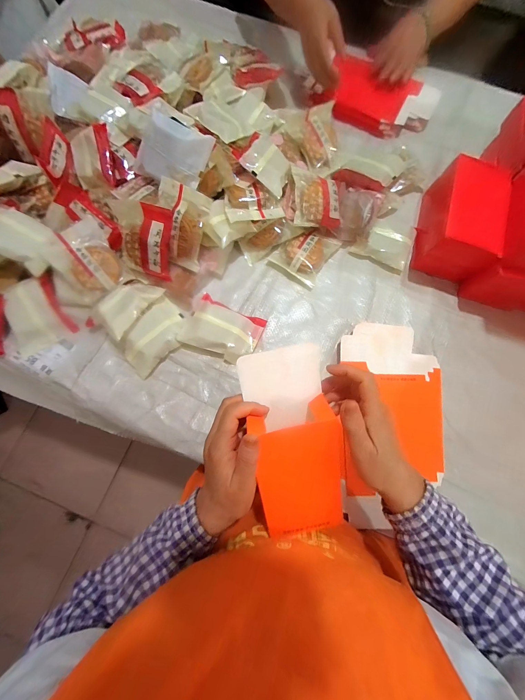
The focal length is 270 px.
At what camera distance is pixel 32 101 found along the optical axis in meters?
0.426

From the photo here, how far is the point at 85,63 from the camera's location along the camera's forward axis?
526 mm

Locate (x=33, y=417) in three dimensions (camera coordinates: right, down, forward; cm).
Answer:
(-87.8, 26.1, 104.7)

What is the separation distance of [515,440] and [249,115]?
0.733m

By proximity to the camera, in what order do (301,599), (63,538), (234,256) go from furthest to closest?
(63,538)
(234,256)
(301,599)

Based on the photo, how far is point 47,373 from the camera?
45.0cm

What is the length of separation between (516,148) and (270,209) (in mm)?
427

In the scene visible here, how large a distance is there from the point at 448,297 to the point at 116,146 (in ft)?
2.101

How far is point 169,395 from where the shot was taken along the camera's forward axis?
0.451 m

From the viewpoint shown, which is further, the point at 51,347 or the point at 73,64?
the point at 73,64

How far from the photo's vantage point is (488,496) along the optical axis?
42.5 cm

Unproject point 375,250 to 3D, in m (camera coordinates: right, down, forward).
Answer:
(0.204, -0.178, 0.490)

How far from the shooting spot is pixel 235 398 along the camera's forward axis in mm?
310

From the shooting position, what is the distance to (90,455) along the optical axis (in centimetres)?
121.6

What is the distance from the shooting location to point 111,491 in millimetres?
971

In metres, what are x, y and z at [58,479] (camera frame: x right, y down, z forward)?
(-0.850, 0.540, 1.135)

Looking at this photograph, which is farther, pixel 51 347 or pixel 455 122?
pixel 455 122

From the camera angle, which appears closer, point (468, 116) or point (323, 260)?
point (323, 260)

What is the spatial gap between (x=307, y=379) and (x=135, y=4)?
959mm

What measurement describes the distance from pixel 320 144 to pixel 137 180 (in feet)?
1.089

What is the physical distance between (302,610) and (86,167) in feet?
2.142

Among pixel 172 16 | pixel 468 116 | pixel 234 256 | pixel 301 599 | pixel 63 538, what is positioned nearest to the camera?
pixel 301 599

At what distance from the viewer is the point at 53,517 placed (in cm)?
111.1
